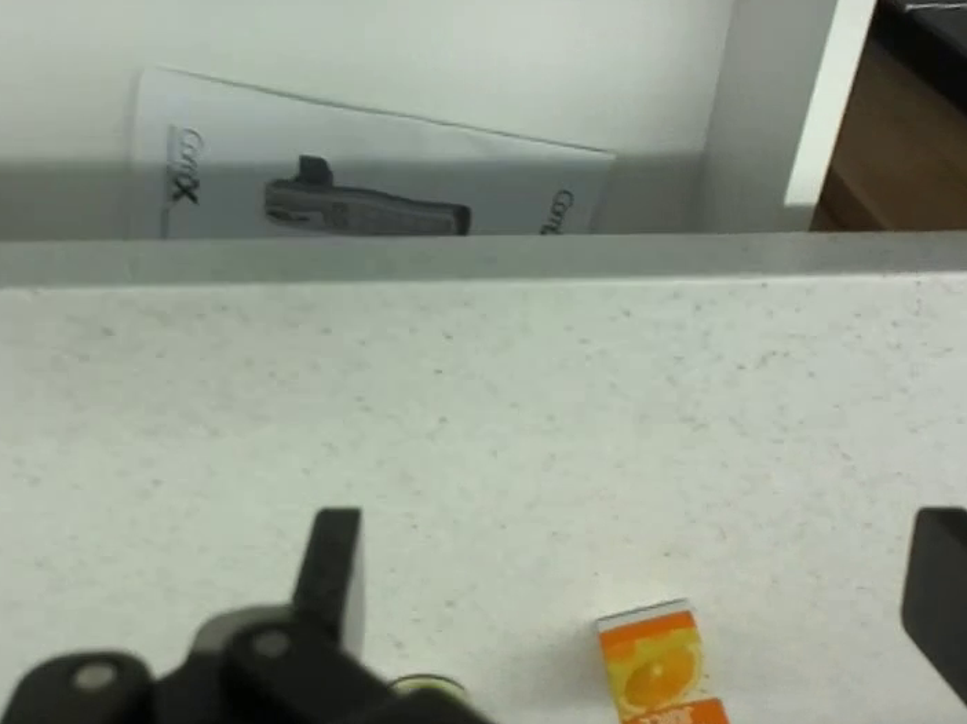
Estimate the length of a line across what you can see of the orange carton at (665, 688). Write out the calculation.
True size ≈ 3.5 cm
Endpoints: (614, 701), (705, 679)
Size in the image = √((705 − 614)² + (701 − 679)²) = 94 px
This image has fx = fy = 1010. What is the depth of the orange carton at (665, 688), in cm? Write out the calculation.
Distance from the camera = focal length × true size / size in the image = 1010 × 3.5 / 94 = 37.6 cm
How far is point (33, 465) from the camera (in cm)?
35.0
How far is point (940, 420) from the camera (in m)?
0.361
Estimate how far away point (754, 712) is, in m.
0.470
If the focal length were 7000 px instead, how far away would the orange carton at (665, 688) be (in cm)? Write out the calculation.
Distance from the camera = focal length × true size / size in the image = 7000 × 3.5 / 94 = 260.6 cm
